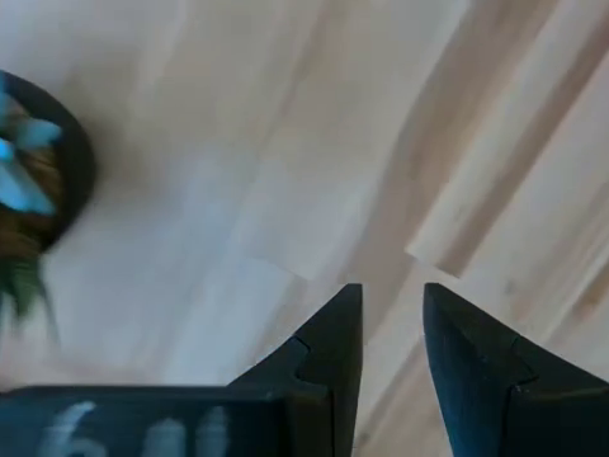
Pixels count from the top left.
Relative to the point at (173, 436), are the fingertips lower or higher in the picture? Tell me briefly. The fingertips are higher in the picture.
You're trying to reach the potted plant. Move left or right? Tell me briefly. Pretty sure it's left.
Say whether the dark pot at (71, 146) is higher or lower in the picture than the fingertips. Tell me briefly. In the picture, the dark pot at (71, 146) appears higher than the fingertips.
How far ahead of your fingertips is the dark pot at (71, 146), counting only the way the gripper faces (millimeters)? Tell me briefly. Around 114 millimeters to go.
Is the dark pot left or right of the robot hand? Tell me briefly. Should be left.
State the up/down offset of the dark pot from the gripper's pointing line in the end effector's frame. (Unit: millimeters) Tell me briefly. 25 millimeters up.
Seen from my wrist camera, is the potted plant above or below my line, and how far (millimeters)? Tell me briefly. Target offset 2 millimeters up.
